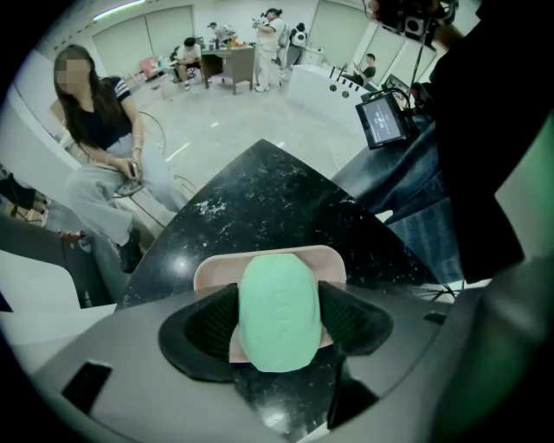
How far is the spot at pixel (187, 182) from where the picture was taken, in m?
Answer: 1.028 m
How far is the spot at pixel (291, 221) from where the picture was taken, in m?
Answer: 0.132 m
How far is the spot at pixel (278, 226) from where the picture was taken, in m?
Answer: 0.129 m
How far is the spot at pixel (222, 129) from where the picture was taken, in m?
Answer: 1.299 m
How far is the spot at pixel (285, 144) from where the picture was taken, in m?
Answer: 1.324 m
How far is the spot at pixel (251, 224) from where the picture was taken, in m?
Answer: 0.126 m
